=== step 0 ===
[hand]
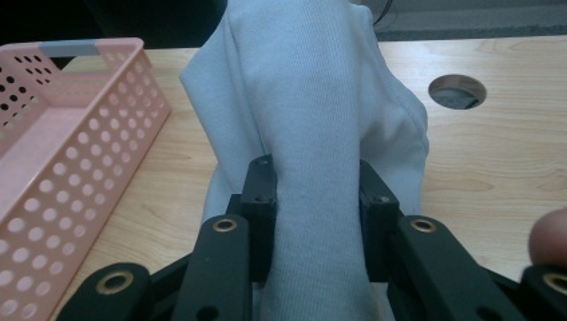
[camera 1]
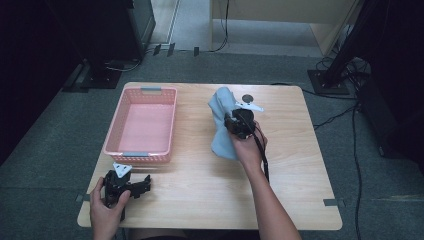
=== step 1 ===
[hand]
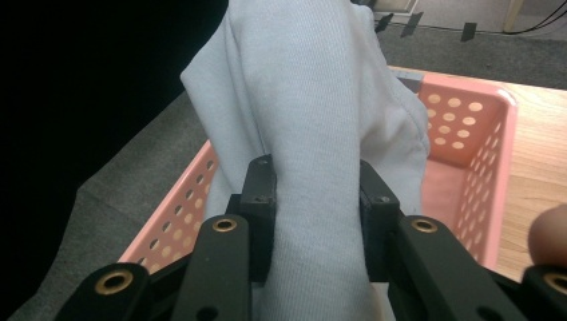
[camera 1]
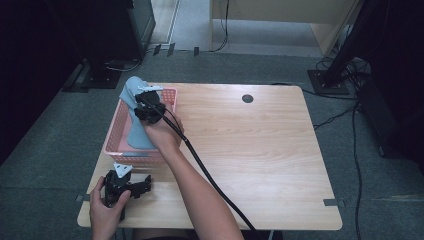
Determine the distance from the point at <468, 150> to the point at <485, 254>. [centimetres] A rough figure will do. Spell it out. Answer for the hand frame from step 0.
Nine centimetres

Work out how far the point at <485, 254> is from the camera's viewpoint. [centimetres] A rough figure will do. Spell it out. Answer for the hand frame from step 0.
Nineteen centimetres

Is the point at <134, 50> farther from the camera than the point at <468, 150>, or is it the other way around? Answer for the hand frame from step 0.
The point at <134, 50>

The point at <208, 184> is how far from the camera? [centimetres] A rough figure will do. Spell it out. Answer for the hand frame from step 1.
Twenty-five centimetres

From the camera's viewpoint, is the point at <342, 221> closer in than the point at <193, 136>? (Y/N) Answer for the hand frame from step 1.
Y

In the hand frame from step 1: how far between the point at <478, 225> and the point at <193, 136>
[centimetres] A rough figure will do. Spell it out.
One hundred seven centimetres

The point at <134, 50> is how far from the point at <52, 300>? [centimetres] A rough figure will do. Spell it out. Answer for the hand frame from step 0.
Twenty-two centimetres

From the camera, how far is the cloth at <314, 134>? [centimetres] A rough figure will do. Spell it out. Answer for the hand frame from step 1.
Nine centimetres

